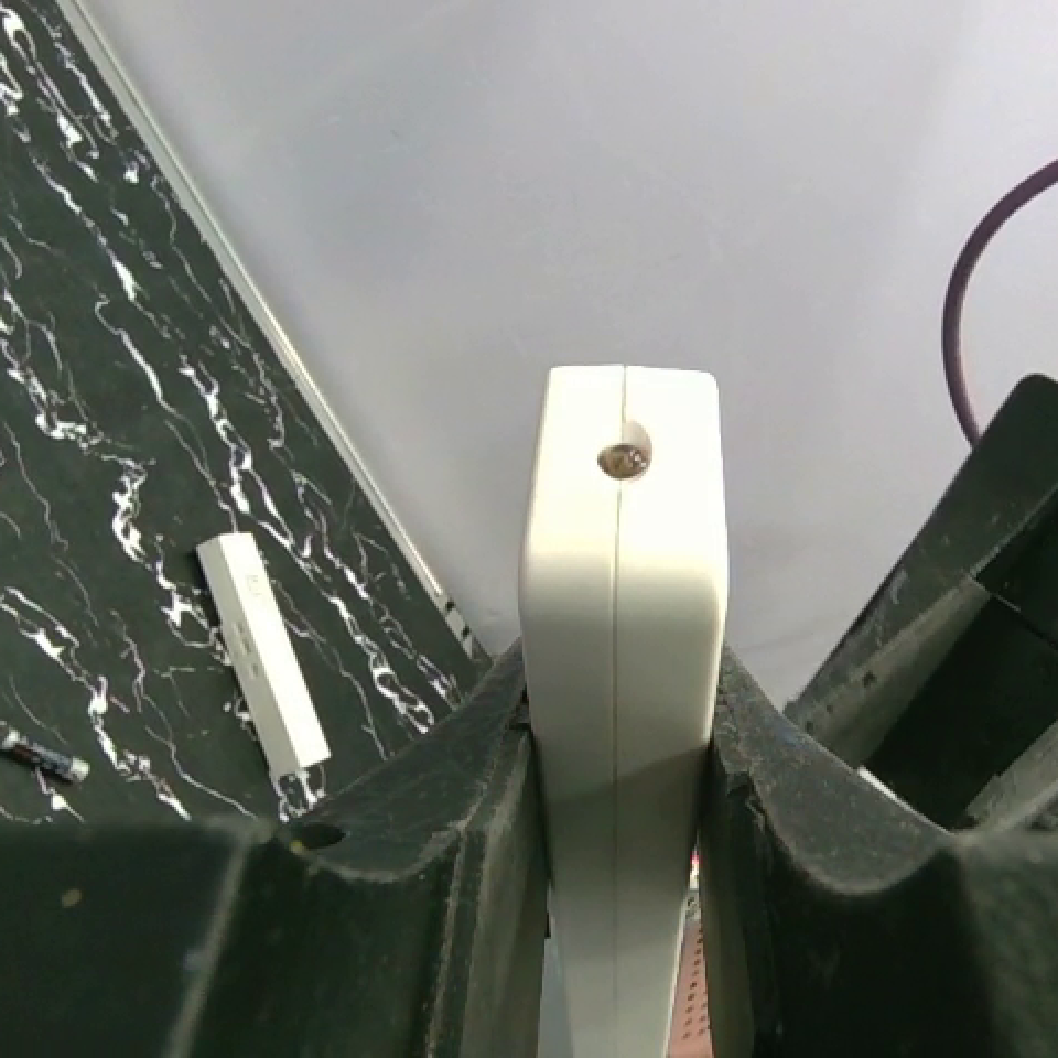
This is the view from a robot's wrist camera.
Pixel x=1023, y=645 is 424mm above the table.
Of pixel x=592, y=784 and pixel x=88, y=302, pixel x=88, y=302 is lower.
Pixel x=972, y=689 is 410mm above the table.
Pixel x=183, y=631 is 0mm above the table.
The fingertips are 367mm off the table.
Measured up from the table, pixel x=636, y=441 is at 395mm.
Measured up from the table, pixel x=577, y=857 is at 365mm.
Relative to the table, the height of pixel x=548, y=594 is 384mm.
